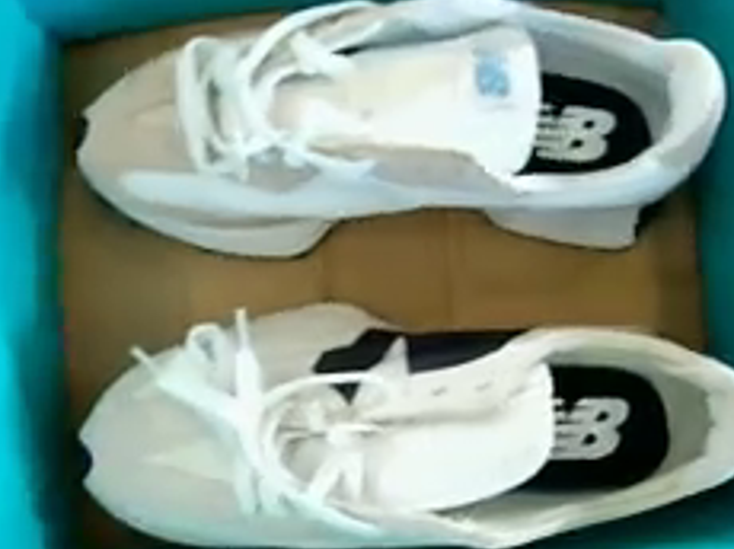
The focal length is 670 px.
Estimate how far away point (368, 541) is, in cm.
24.9
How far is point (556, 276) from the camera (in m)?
0.342
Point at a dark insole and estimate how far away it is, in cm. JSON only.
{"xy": [591, 126], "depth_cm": 29.6}
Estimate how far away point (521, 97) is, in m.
0.239
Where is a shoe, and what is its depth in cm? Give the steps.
Pixel: (301, 429)
Edges: (419, 336), (419, 544)
Span in the image = 544 - 336 = 208 px
Real span ≈ 8.2 cm
Depth = focal length · real span / span in the image = 670 · 8.2 / 208 = 26.4 cm
